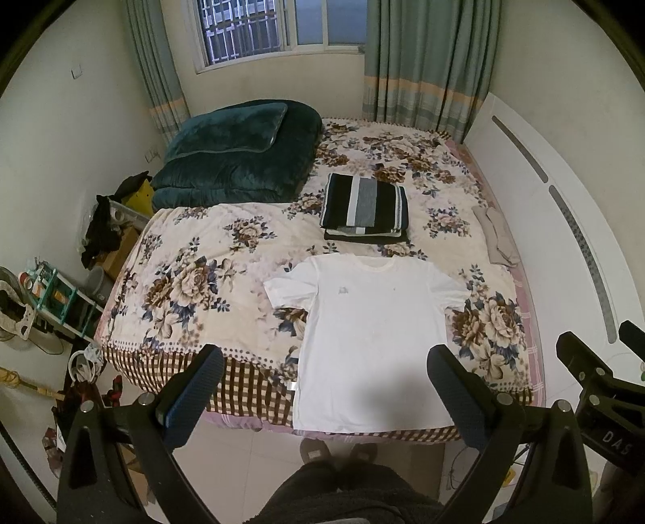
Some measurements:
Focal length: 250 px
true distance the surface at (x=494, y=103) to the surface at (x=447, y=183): 84.2 centimeters
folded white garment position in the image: Folded white garment not found
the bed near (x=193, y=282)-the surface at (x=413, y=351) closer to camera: The surface at (x=413, y=351)
